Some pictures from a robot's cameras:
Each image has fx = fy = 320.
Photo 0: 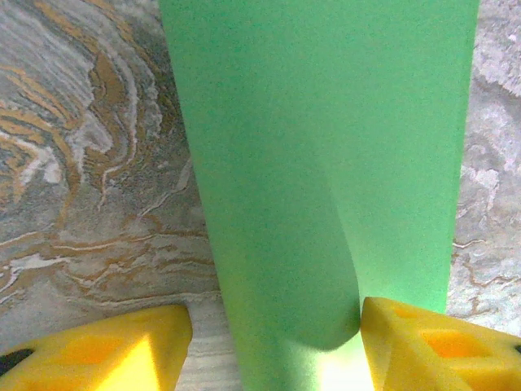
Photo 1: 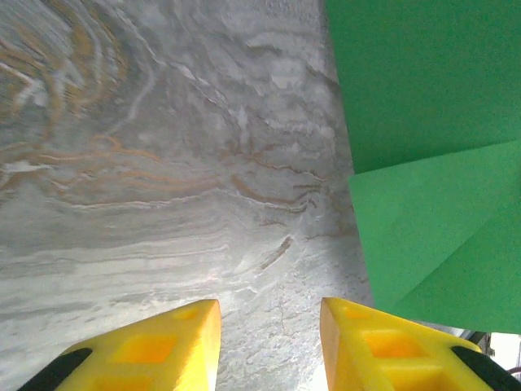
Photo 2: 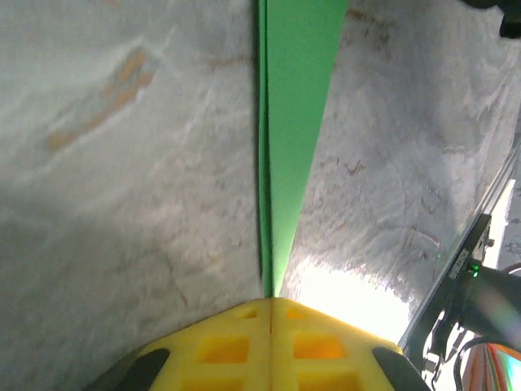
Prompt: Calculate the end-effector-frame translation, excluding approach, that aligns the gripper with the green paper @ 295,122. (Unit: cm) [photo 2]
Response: 0.7 to the right, 5.2 up

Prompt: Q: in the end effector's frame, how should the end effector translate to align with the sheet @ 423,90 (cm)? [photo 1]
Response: 7.6 to the right, 5.1 up

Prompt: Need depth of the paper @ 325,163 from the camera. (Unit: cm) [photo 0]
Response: 8.9

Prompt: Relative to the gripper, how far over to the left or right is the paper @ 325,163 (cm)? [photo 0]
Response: 1.5 to the right

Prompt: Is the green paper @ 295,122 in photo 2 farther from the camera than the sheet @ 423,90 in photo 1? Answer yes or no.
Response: no

